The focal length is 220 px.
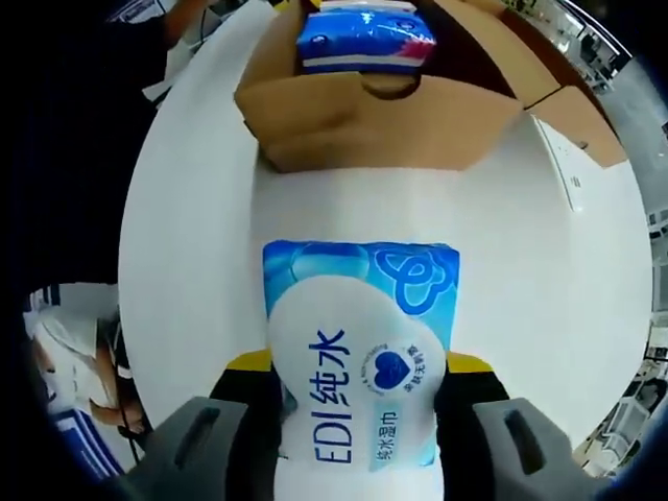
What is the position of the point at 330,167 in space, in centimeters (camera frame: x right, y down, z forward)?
(-1.5, -6.9, 16.5)

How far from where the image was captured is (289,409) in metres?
0.071

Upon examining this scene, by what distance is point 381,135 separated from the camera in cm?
12.2

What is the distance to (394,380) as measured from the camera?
2.77 inches

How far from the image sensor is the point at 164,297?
160 mm

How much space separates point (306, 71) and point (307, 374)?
26.7 centimetres

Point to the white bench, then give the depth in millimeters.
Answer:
(198,209), 170 millimeters

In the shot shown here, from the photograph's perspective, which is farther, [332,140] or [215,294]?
[215,294]

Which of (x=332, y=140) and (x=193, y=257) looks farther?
(x=193, y=257)

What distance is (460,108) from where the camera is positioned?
89mm

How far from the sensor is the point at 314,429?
69mm

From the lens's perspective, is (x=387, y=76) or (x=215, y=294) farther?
(x=387, y=76)

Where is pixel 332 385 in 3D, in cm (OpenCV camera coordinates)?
(-0.6, 4.8, 7.1)

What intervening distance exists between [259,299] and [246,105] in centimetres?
13.3

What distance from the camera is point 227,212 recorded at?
168 millimetres

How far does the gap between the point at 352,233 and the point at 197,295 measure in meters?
0.145

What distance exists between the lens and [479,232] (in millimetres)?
158

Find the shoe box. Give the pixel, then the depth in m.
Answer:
(365, 123), 0.112 m

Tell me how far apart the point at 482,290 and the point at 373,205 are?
0.111 meters

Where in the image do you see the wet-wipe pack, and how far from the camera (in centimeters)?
(358,355), 7.1 centimeters
